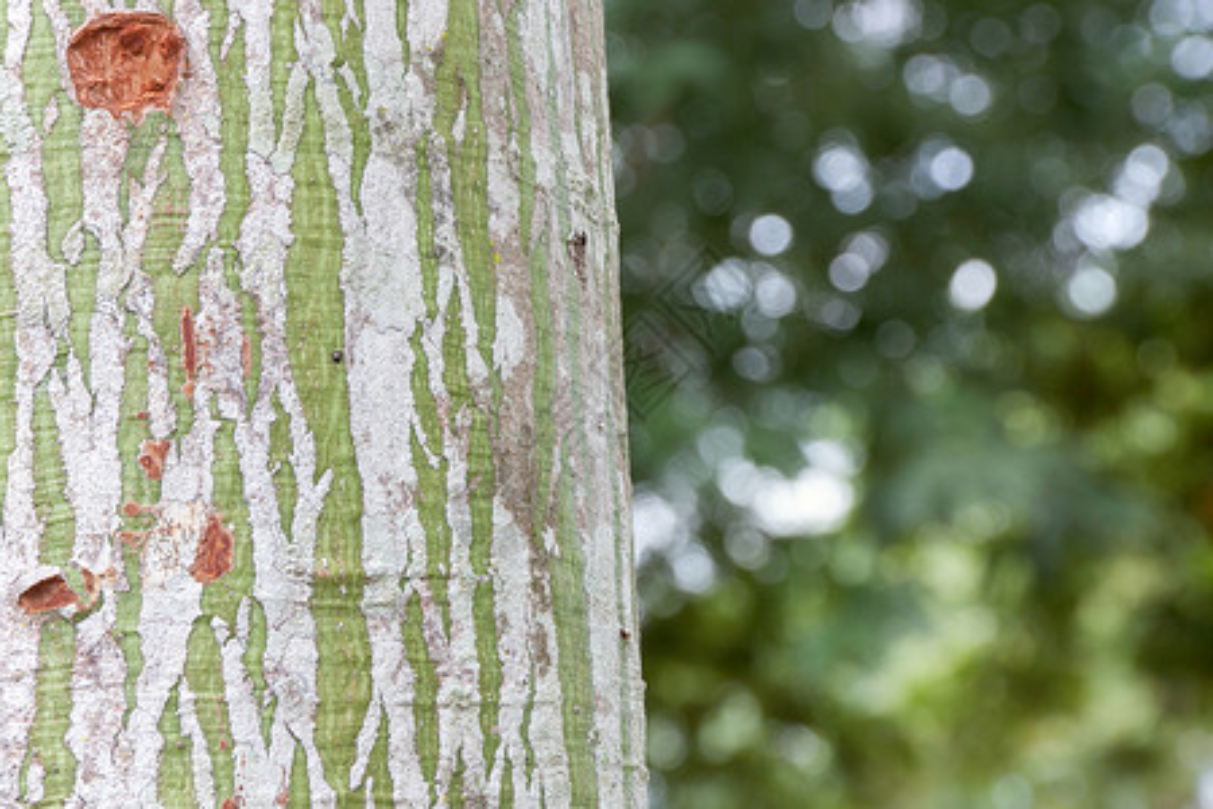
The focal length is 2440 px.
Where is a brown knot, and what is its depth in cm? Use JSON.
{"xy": [128, 63], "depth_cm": 84.3}
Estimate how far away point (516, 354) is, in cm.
86.7
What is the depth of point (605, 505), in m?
0.905
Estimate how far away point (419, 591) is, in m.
0.830
